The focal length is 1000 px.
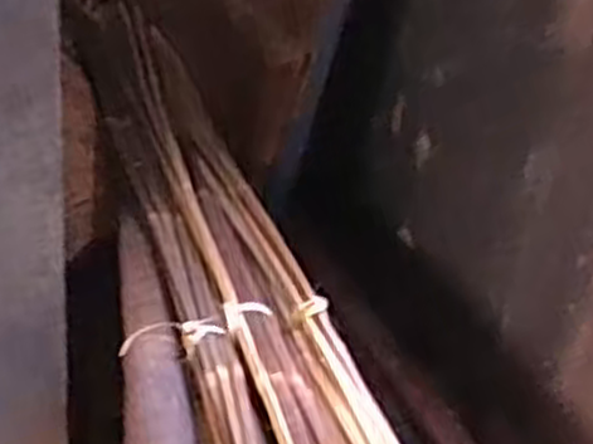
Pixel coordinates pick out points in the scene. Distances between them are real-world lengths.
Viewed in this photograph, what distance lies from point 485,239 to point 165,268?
57.5cm

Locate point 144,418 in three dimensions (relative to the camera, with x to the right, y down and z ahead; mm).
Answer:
(-152, 196, 979)

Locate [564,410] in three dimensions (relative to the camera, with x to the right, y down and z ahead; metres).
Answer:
(0.378, 0.267, 1.406)

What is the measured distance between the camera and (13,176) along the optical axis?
1.233m

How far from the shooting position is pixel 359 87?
2.024 meters

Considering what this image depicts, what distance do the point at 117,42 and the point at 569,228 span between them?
3.603 ft

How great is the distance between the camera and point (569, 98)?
1.372m

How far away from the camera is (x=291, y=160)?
1.757 metres

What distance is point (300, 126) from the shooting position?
1.718m

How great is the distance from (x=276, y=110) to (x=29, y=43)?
2.010ft

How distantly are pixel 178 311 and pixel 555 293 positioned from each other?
1.880 feet

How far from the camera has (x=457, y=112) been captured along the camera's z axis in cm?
165.1

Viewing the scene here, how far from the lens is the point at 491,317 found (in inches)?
62.22

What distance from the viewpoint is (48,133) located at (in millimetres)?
1213

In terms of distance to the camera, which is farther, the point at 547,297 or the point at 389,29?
the point at 389,29

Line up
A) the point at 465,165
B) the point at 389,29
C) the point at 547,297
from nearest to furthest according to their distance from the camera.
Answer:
the point at 547,297 < the point at 465,165 < the point at 389,29

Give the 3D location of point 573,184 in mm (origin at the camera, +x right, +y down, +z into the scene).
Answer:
(374, -48, 1385)

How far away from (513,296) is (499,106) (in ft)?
0.937

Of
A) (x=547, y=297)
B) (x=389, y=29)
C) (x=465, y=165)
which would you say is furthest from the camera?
(x=389, y=29)

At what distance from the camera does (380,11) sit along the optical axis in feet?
6.220

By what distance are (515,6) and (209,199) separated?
0.510 m

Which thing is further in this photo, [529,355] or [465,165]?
[465,165]
